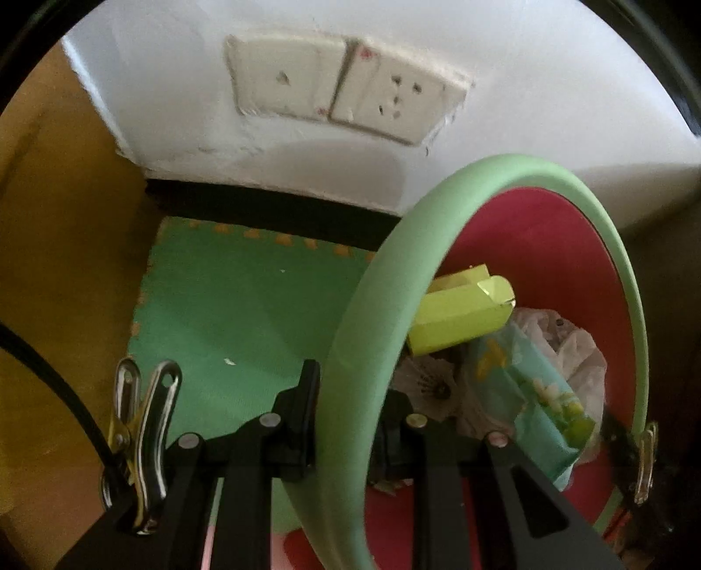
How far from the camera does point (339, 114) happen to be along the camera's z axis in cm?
19.2

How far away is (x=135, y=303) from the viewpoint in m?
0.355

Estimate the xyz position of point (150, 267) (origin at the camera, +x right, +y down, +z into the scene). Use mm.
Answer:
(-332, -48, 376)

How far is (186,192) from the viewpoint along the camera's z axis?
335mm

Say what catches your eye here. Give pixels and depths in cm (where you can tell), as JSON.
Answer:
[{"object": "green foam floor mat", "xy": [228, 315], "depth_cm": 38.9}, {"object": "ochre panel", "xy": [52, 245]}, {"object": "white wall", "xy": [394, 52]}, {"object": "yellow-green carton", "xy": [460, 315]}]

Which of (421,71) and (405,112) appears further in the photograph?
(405,112)

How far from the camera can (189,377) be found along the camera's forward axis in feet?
1.181

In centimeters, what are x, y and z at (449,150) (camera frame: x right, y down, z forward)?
(10.1, -13.6, 21.1)

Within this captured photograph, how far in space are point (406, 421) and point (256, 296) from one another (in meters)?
0.363

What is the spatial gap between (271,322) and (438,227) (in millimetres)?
365

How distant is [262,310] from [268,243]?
11.0 centimetres

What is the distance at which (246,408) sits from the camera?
14.46 inches

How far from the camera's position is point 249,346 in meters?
0.387

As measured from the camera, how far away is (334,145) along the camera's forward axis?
0.233 metres

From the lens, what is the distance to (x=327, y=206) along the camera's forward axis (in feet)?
1.140

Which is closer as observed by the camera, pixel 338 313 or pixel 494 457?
pixel 494 457

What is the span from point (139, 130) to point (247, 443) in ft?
1.105

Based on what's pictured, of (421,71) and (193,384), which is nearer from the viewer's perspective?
(421,71)
